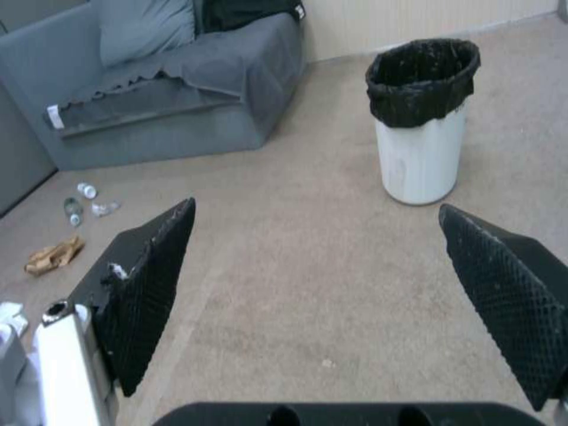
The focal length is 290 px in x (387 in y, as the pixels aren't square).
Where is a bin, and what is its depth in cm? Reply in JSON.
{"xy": [407, 102], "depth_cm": 63.3}
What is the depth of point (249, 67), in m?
1.067
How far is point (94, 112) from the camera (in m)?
1.366
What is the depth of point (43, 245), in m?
1.208
